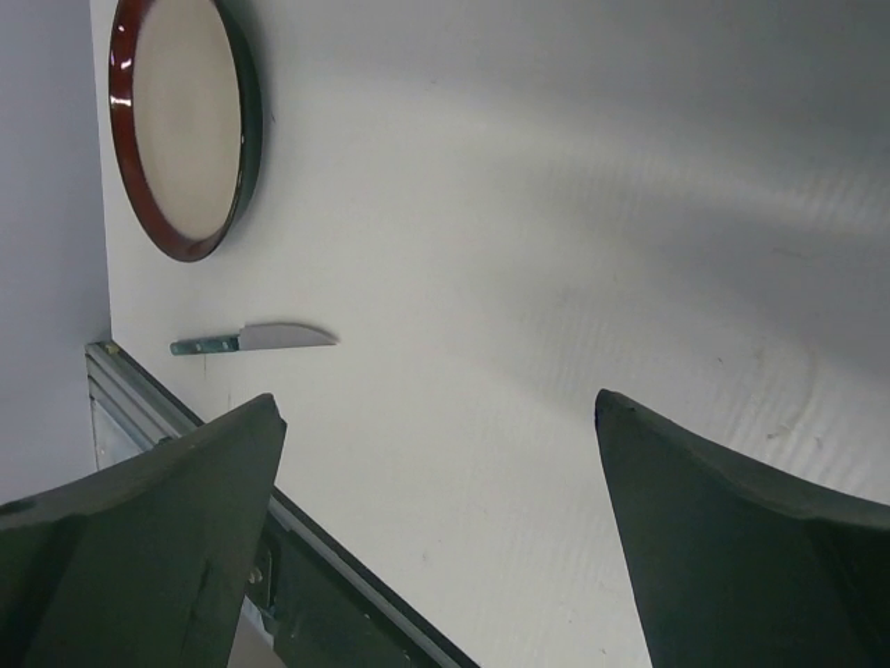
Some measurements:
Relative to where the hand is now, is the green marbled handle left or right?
left
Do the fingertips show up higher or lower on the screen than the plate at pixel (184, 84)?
lower
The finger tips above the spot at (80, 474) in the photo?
yes
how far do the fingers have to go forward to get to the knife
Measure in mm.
162
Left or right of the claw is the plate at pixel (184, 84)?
left
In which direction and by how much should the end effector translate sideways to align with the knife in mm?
left 118
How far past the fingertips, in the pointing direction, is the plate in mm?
308
